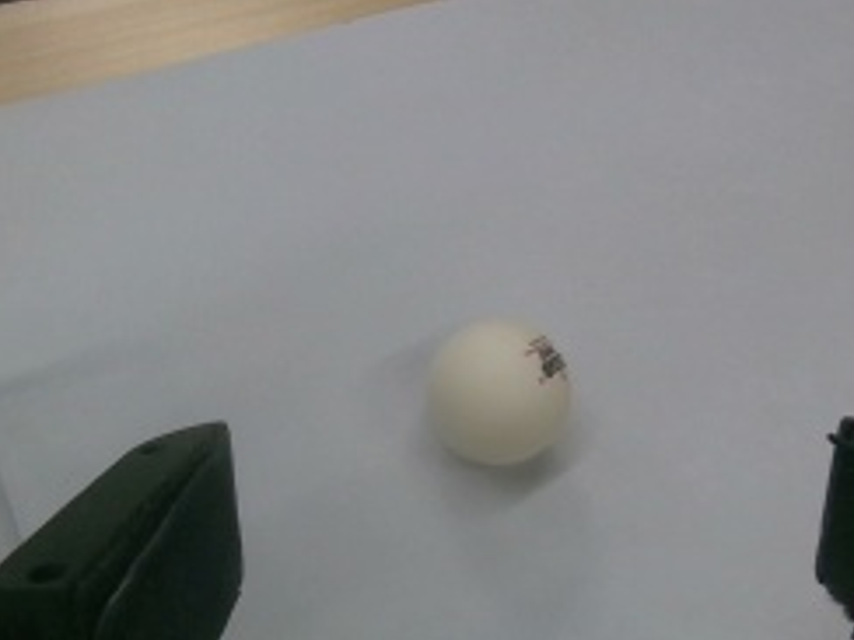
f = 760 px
Prompt: Do you know how wide the ping-pong ball is?
Response: Measured across, the ping-pong ball comes to 3.6cm.

Prompt: What's the z-distance of the ping-pong ball from the camera?
Response: As far as I can tell, the ping-pong ball is 19.3cm from the camera.

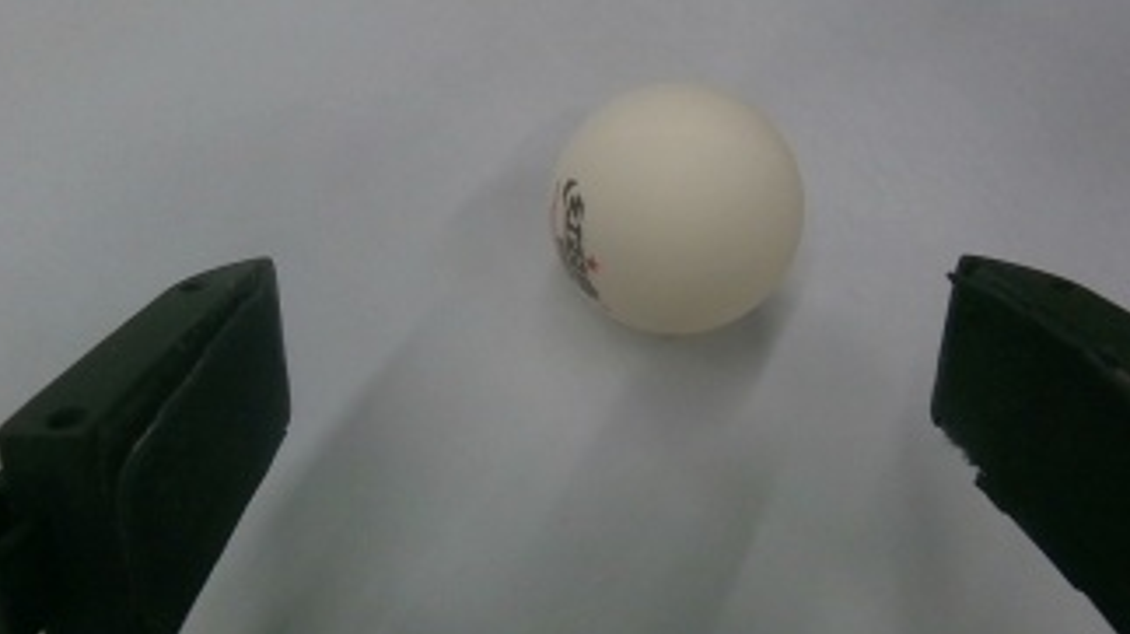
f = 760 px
Prompt: What's the z-distance of the ping-pong ball from the camera?
Response: As far as I can tell, the ping-pong ball is 10.6cm from the camera.

